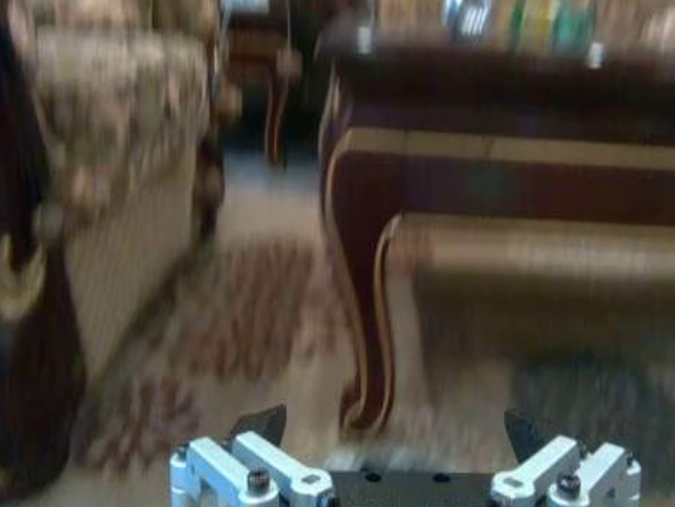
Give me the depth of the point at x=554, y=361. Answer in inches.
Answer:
Roughly 39.5 inches.
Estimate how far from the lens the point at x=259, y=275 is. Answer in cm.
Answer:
It's about 130.8 centimeters away.
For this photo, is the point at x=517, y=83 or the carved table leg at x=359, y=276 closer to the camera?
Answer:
The nearer one is the point at x=517, y=83.
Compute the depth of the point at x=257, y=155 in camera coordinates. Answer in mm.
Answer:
Approximately 2080 millimeters.
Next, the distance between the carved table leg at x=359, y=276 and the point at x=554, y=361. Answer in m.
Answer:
Estimated: 0.552 meters.
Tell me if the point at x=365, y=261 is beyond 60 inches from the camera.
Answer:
No.
